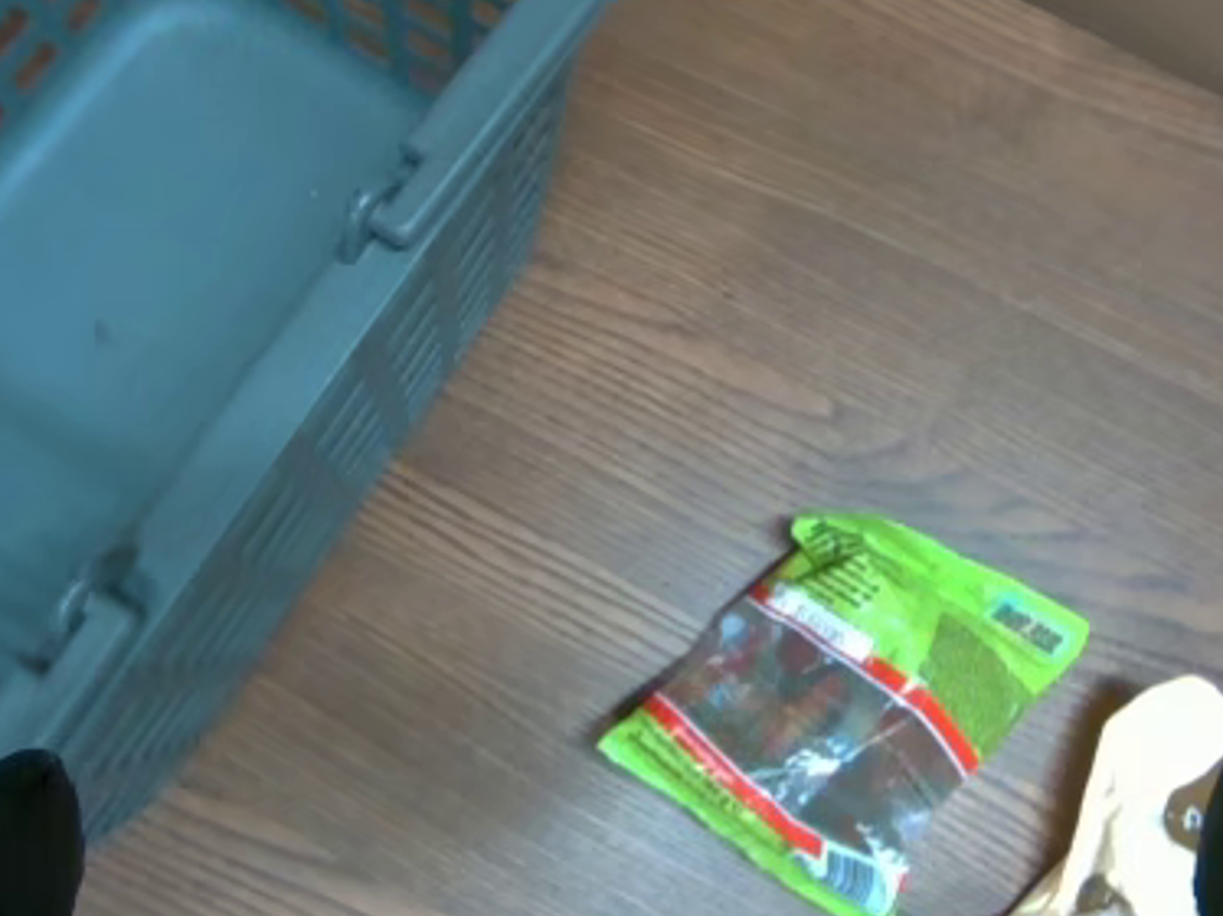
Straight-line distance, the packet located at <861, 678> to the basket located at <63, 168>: 17.2 inches.
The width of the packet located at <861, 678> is 4.7 inches.
